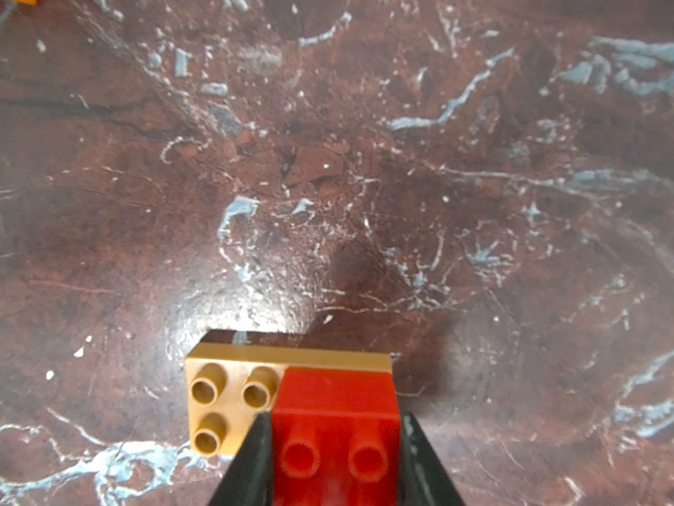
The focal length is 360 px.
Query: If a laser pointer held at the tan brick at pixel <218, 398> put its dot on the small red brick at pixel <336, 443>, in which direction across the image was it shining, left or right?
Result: Right
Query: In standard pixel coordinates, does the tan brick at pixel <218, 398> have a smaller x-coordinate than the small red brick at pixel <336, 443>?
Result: Yes
